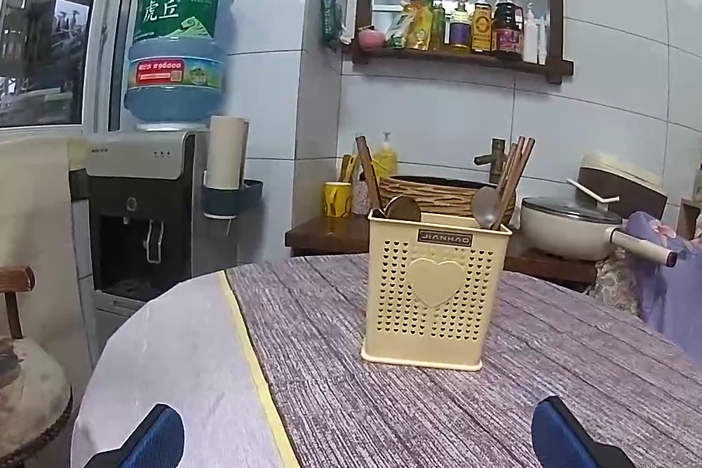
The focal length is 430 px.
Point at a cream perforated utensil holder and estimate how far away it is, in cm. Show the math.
Position in the image: (431, 273)
Opposite edges: (368, 284), (494, 295)
Size in the image = √((494 - 368)² + (295 - 284)²) = 126 px
True size ≈ 13.0 cm
Distance = focal length · true size / size in the image = 430 · 13.0 / 126 = 44.4 cm
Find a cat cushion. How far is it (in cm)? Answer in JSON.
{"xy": [6, 393], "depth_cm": 44.7}
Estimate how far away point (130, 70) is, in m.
0.861
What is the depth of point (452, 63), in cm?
129.0
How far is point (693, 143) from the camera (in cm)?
115.5
